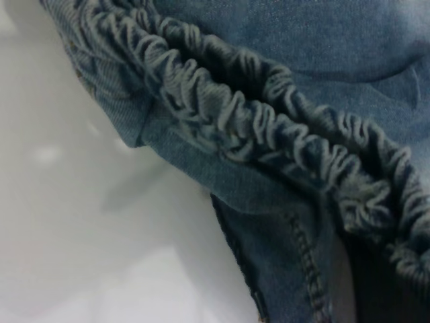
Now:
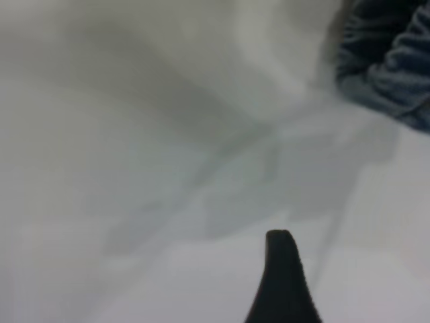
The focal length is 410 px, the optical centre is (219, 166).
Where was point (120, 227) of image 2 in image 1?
out of view
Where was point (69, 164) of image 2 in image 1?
out of view
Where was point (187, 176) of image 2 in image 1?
out of view
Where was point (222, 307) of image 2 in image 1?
out of view
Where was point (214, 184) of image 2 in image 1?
out of view
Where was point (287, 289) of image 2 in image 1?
on the gripper
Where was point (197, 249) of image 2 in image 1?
out of view
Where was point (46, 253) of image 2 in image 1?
out of view
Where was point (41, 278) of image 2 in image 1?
out of view
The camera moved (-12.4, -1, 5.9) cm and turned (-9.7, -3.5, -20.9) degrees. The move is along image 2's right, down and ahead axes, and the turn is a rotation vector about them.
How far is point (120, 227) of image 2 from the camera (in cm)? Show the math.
Match in image 1: out of view, so can't triangulate
Estimated depth ≈ 13.2 cm
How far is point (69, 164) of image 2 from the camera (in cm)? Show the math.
Match in image 1: out of view, so can't triangulate
Estimated depth ≈ 12.0 cm
